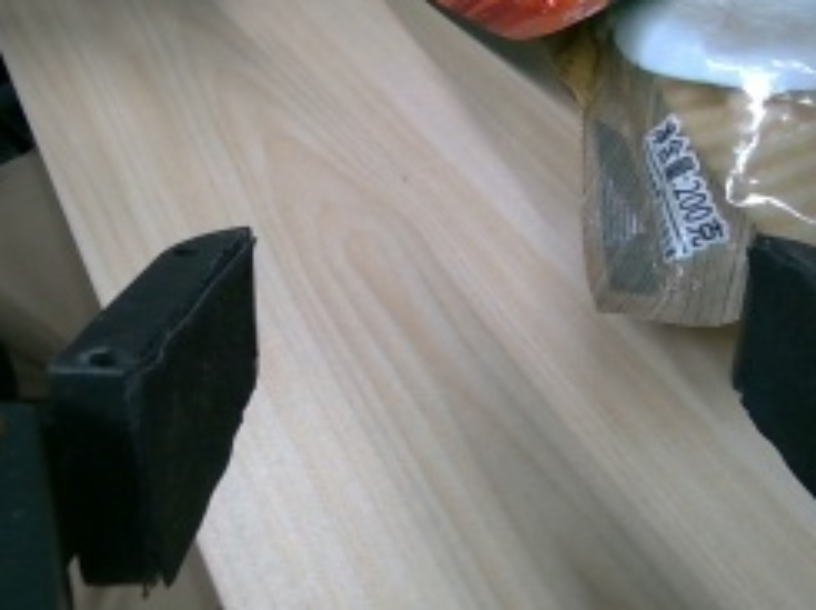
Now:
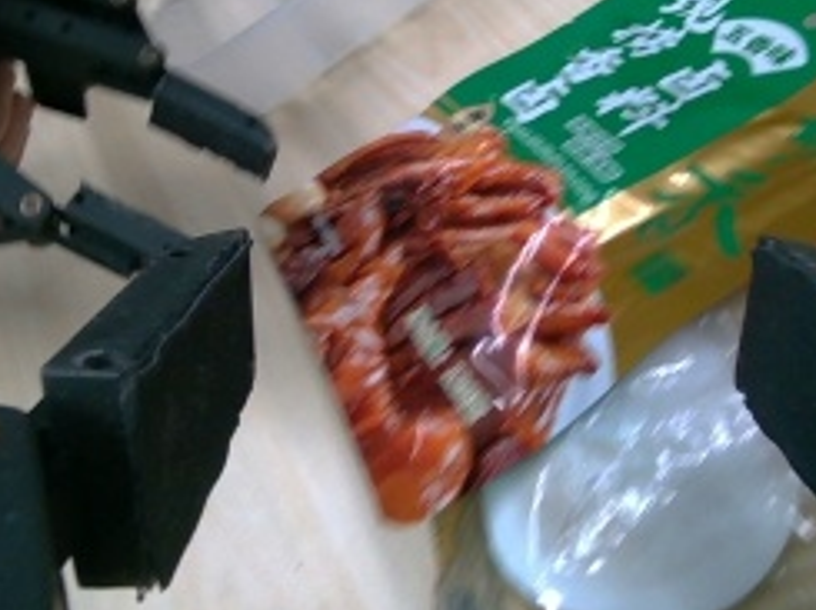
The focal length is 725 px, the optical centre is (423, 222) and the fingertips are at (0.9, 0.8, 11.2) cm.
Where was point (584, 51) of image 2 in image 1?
out of view
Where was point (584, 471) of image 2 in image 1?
out of view
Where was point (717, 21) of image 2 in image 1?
out of view
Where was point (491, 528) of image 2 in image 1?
[637, 55]
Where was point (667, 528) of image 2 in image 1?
out of view
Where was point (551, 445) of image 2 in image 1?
out of view
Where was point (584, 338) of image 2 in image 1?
out of view
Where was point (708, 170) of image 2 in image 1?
out of view
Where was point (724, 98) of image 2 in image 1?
out of view
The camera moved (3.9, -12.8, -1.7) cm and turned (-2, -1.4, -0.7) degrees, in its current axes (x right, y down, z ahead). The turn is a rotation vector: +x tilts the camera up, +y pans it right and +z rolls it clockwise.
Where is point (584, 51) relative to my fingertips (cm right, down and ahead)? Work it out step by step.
Match in image 1: out of view, so can't triangulate
Depth ~ 29.3 cm
Right of the camera = (x - centre x) * depth / focal length = (584 - 423) * 29.3 / 725 = 6.5 cm
Down from the camera = (y - centre y) * depth / focal length = (51 - 222) * 29.3 / 725 = -6.9 cm
From the fingertips = (right, down, depth) - fingertips = (6.5, -6.9, 29.3) - (0.9, 0.8, 11.2) = (5.6, -7.7, 18.1) cm
Between the fingers? no
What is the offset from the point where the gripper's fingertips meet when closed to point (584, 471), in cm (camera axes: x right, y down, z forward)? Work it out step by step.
Match in image 1: out of view, so can't triangulate
Depth ~ 18.8 cm
Right of the camera = (x - centre x) * depth / focal length = (584 - 423) * 18.8 / 725 = 4.2 cm
Down from the camera = (y - centre y) * depth / focal length = (471 - 222) * 18.8 / 725 = 6.5 cm
From the fingertips = (right, down, depth) - fingertips = (4.2, 6.5, 18.8) - (0.9, 0.8, 11.2) = (3.3, 5.7, 7.6) cm
Between the fingers? no
